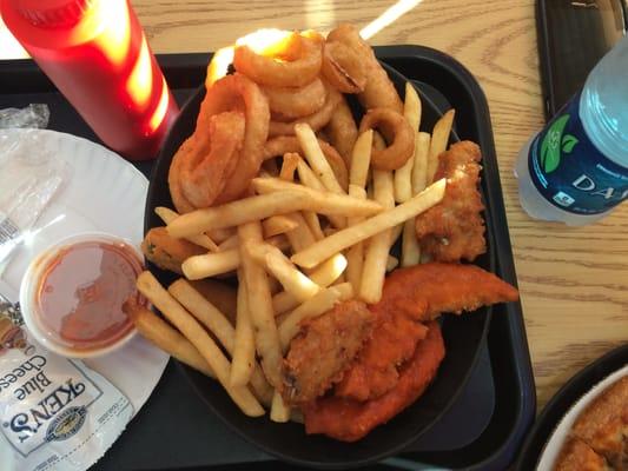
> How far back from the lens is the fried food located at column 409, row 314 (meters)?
Roughly 0.506 m.
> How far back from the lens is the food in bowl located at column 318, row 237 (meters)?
Roughly 0.523 m.
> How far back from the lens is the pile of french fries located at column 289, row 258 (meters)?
Roughly 0.522 m.
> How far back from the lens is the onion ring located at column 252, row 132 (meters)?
Roughly 0.503 m.
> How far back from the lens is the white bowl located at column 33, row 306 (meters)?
Roughly 0.552 m.
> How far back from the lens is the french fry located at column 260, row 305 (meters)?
Roughly 0.499 m.
